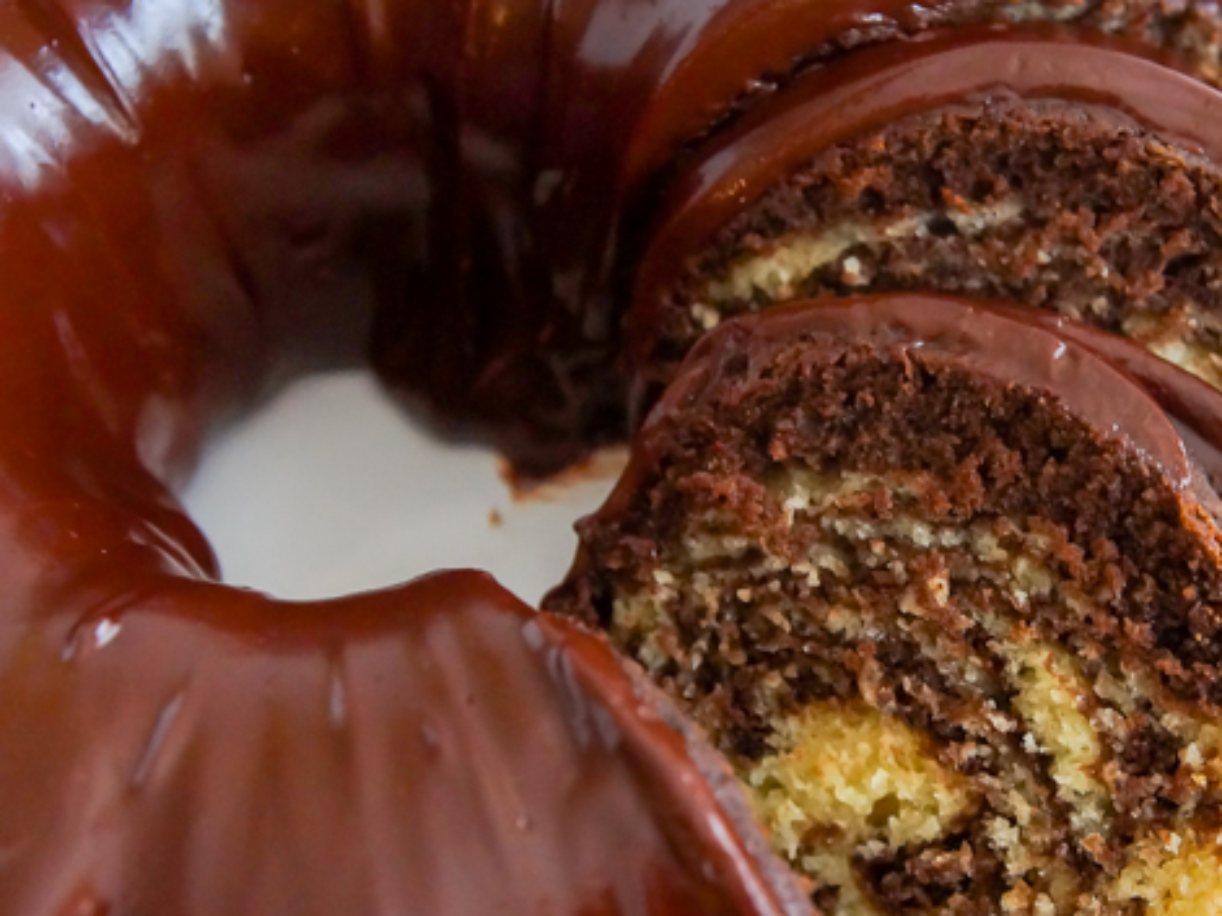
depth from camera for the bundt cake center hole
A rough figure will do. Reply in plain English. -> Approximately 48 cm.
